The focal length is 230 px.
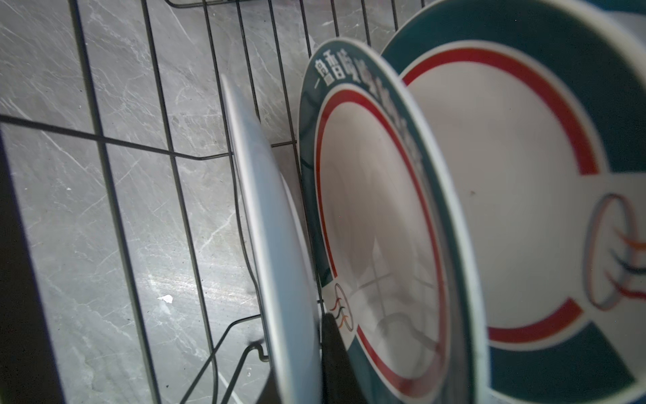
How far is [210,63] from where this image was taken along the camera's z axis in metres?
0.208

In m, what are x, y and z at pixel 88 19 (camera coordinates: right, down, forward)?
(-0.201, -0.147, 0.201)

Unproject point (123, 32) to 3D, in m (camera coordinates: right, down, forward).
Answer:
(-0.172, -0.138, 0.203)

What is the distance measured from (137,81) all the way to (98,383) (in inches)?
10.50

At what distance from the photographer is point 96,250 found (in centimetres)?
20.9

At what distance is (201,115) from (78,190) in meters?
0.128

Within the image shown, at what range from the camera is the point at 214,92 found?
0.209 meters

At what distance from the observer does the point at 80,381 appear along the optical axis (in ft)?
0.697

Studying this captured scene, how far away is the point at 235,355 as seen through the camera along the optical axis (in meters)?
0.220

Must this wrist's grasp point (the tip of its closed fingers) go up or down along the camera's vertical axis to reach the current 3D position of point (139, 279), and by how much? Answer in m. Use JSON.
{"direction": "down", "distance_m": 0.023}

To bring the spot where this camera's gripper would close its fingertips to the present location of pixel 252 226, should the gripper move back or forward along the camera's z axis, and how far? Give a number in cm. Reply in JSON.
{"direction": "back", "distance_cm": 3.1}

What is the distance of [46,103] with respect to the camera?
20.2cm

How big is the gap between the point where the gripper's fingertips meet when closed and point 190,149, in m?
0.186

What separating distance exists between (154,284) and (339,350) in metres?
0.215

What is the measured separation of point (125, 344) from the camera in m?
0.214

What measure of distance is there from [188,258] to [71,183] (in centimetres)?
12.2

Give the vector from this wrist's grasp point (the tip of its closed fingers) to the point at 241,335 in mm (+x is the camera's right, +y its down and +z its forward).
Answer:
(-71, 76, 125)

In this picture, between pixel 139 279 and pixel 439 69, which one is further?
pixel 139 279

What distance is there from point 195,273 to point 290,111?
6.65 inches

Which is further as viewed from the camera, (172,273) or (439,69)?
(172,273)

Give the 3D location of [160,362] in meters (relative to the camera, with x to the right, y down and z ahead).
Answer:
(-0.147, 0.149, 0.216)

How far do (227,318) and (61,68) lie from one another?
0.260m

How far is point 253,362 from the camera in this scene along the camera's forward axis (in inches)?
8.73

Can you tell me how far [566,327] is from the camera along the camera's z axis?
86mm
